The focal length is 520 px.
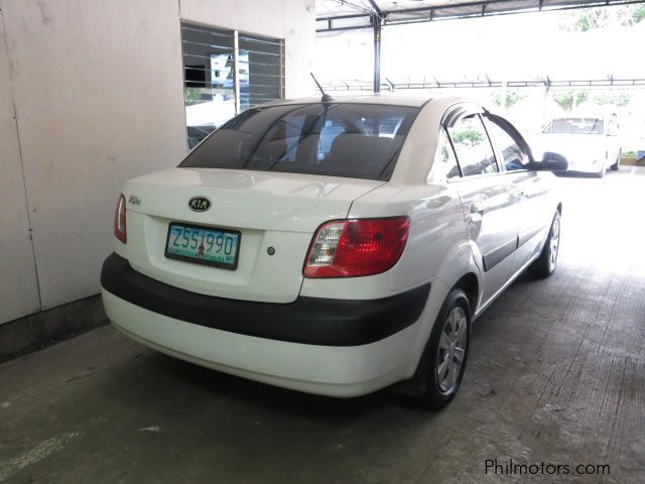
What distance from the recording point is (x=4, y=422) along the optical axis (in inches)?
95.0

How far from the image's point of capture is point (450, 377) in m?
2.59

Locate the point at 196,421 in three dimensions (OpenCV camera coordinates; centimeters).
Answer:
(-58, 83, 241)

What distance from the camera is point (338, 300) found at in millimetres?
1903

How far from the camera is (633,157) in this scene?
18.1 metres

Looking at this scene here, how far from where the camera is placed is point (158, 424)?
94.0 inches

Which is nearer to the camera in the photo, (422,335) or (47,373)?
(422,335)

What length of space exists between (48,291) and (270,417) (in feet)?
5.85

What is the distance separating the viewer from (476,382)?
2840 millimetres

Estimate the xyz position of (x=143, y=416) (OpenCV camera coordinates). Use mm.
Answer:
(-834, 815, 2439)

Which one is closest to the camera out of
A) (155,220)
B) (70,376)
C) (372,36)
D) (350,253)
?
(350,253)

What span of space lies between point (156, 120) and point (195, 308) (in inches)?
88.3

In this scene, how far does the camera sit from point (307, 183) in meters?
2.15

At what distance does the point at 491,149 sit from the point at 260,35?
274 cm

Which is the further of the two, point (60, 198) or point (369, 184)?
point (60, 198)

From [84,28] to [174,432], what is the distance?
2.53 m

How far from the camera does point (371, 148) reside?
237 centimetres

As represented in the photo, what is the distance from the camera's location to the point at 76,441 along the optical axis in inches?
89.0

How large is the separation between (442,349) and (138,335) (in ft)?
4.60

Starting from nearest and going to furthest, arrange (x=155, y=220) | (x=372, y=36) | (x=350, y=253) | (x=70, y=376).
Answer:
(x=350, y=253) < (x=155, y=220) < (x=70, y=376) < (x=372, y=36)

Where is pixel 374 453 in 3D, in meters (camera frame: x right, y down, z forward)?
(0.22, 0.89, 2.20)

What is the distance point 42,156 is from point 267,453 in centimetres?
224

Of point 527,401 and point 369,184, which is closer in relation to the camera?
point 369,184
